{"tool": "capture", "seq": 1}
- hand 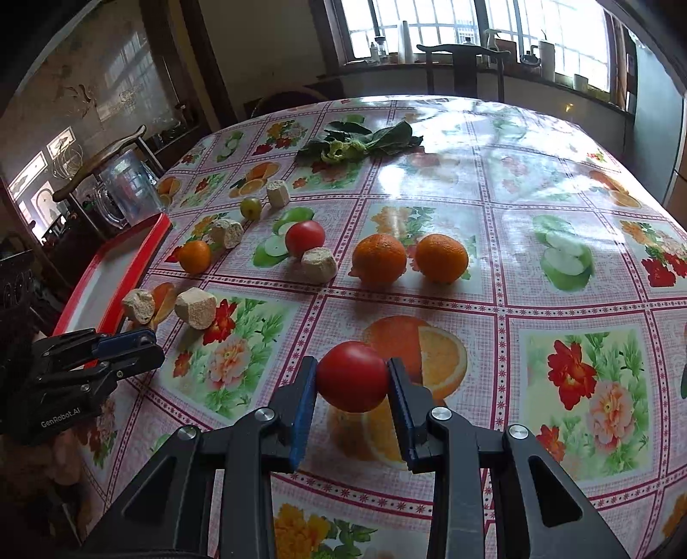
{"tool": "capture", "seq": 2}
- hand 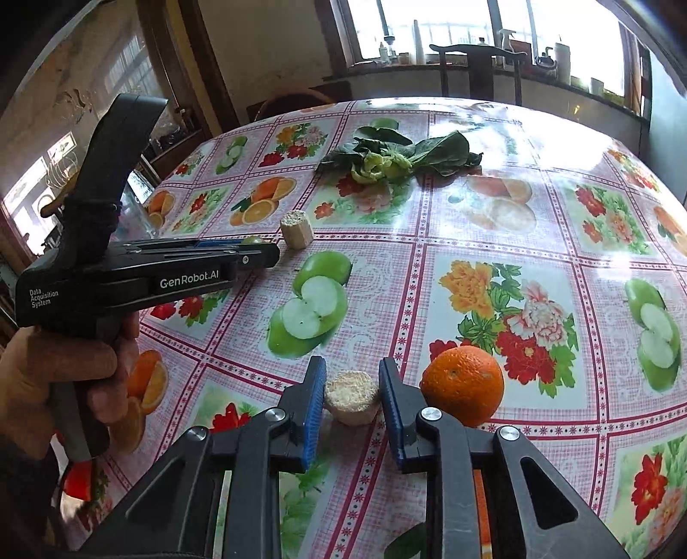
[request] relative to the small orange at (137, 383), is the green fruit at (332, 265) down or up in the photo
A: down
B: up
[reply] B: up
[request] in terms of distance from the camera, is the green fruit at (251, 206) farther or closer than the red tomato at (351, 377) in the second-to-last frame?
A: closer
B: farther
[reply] B: farther
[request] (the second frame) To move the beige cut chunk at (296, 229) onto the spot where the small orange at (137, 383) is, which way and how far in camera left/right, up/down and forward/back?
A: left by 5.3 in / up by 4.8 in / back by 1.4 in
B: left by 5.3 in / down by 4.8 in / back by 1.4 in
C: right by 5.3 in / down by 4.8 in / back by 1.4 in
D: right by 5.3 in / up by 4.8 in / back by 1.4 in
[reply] B: left by 5.3 in / down by 4.8 in / back by 1.4 in
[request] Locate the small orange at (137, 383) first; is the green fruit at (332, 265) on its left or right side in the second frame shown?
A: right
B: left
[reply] A: right
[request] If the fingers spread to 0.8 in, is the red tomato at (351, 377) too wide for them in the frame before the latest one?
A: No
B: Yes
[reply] B: Yes
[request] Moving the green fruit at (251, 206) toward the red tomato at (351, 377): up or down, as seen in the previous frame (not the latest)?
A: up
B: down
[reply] B: down
